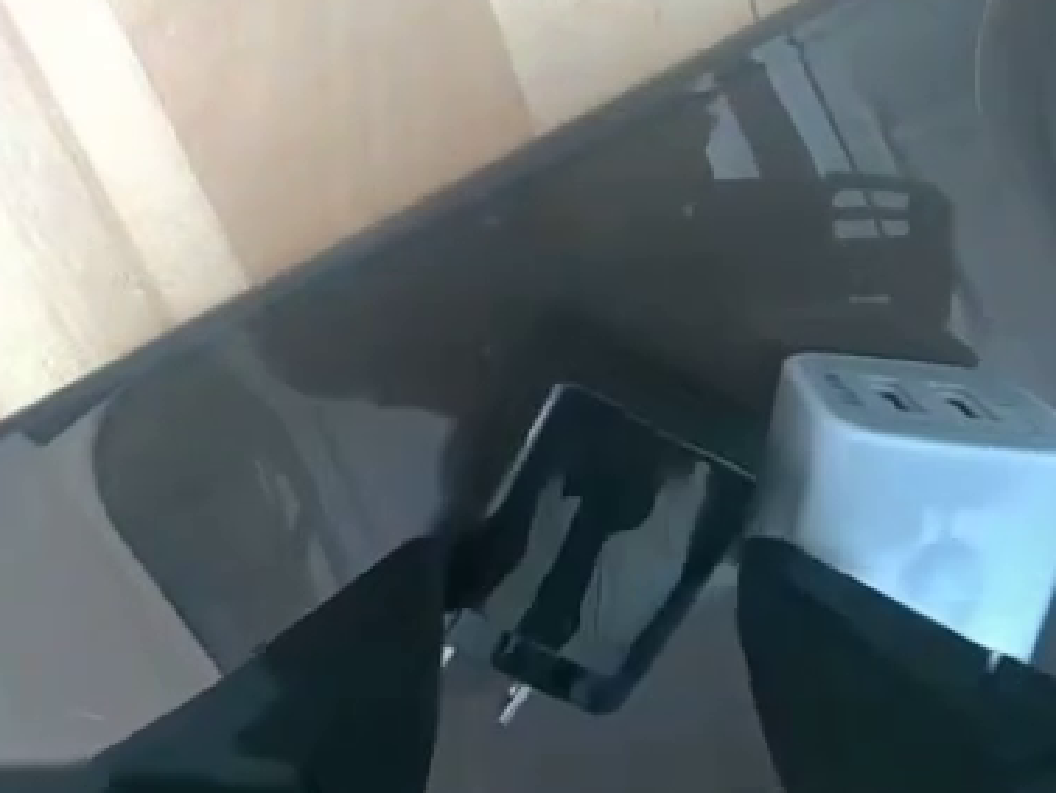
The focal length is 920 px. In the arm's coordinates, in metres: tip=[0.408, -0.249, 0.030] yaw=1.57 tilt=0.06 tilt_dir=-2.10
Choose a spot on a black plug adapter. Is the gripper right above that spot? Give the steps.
Black plug adapter: pixel (595, 578)
Where the gripper would land: (575, 575)
Gap right in the picture: about 0.003 m
Gap up in the picture: about -0.001 m
Picture right, in the arm's axes = (cos(yaw), sin(yaw)) = (cos(1.57), sin(1.57)) = (0.001, 1.000)
Picture up, in the arm's axes = (-sin(yaw), cos(yaw)) = (-1.000, 0.001)
Move = gap right * picture right + gap up * picture up = 0.003 * (0.001, 1.000) + (-0.001) * (-1.000, 0.001) = (0.001, 0.003) m
New position = tip + move = (0.408, -0.249) + (0.001, 0.003) = (0.409, -0.246) m
Distance to move = sqrt(0.001^2 + 0.003^2) = 0.003 m
Lined up (within 0.02 m)? 0.003 < 0.02, so yes
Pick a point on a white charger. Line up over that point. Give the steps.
White charger: pixel (934, 497)
Where the gripper would land: (575, 575)
Gap right in the picture: about 0.039 m
Gap up in the picture: about 0.014 m
Picture right, in the arm's axes = (cos(yaw), sin(yaw)) = (cos(1.57), sin(1.57)) = (0.001, 1.000)
Picture up, in the arm's axes = (-sin(yaw), cos(yaw)) = (-1.000, 0.001)
Move = gap right * picture right + gap up * picture up = 0.039 * (0.001, 1.000) + 0.014 * (-1.000, 0.001) = (-0.014, 0.039) m
New position = tip + move = (0.408, -0.249) + (-0.014, 0.039) = (0.394, -0.210) m
Distance to move = sqrt((-0.014)^2 + 0.039^2) = 0.041 m
Lined up before the move (within 0.02 m)? 0.041 >= 0.02, so no
